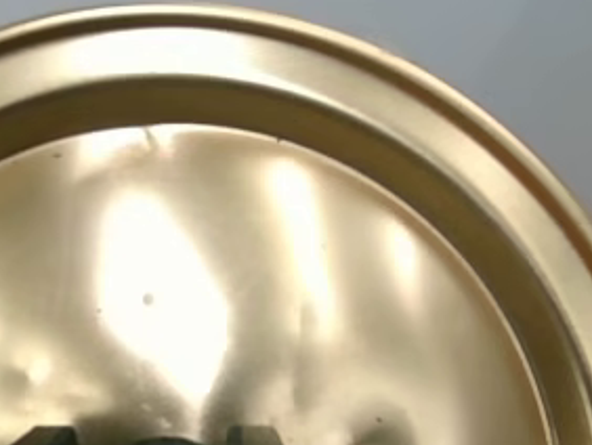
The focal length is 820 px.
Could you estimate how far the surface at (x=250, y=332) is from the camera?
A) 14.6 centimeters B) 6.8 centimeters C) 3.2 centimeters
A
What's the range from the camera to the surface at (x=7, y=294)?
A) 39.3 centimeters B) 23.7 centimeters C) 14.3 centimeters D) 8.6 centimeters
C
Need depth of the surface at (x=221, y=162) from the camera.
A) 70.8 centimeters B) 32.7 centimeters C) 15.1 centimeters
C
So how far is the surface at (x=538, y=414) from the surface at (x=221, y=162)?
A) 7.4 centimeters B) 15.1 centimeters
A
